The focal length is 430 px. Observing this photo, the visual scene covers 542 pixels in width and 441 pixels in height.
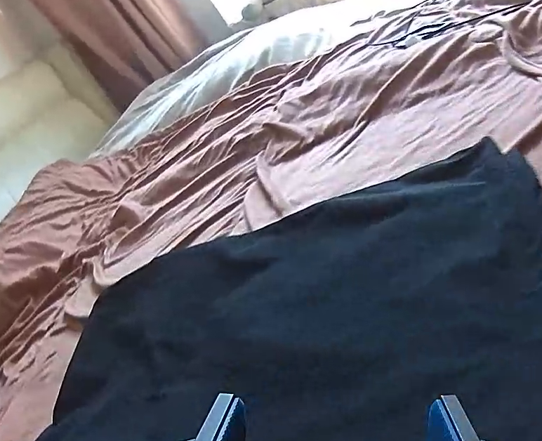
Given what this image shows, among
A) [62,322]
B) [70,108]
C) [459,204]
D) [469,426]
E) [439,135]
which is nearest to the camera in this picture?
[469,426]

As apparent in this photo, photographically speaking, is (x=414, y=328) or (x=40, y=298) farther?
(x=40, y=298)

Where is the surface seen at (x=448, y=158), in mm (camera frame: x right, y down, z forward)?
(134, -51, 322)

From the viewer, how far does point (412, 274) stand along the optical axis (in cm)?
25.5

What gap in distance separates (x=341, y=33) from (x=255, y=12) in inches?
28.17

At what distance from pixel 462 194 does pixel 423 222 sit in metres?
0.04

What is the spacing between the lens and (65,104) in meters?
1.63

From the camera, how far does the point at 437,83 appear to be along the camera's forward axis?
1.584 feet

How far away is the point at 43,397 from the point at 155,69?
1.40 m

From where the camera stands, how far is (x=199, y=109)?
3.315ft

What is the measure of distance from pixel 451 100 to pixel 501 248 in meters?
0.25

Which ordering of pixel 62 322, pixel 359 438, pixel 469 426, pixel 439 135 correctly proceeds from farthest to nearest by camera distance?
1. pixel 62 322
2. pixel 439 135
3. pixel 359 438
4. pixel 469 426

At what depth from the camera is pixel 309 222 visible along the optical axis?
1.164 feet

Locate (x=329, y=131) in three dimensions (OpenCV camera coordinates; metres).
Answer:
(0.069, -0.110, 0.536)

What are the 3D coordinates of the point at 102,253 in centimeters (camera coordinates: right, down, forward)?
(-29.0, 4.6, 72.6)

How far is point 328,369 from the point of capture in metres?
0.23

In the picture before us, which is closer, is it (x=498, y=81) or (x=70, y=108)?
(x=498, y=81)

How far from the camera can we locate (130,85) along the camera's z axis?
169.4 cm

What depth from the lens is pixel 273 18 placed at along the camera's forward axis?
1.51 m

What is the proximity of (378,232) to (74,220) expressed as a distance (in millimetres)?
821

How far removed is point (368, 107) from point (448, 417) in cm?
47.6

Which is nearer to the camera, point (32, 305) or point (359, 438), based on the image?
point (359, 438)

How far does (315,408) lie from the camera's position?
0.21 meters
